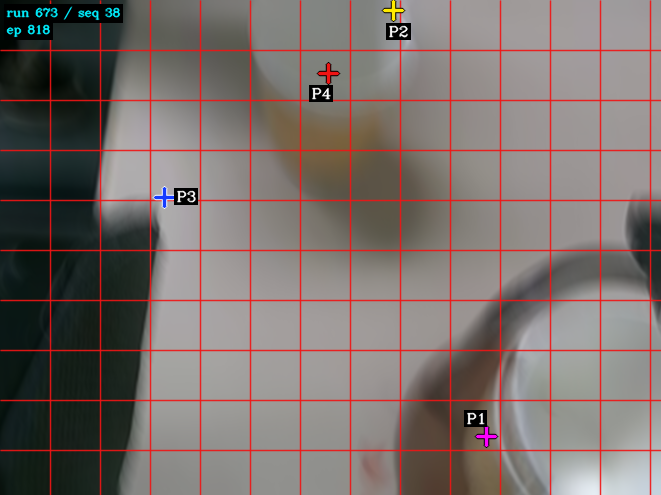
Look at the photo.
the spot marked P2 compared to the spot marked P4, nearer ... the spot marked P2
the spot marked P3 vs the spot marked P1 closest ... the spot marked P1
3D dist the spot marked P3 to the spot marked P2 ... 142 millimeters
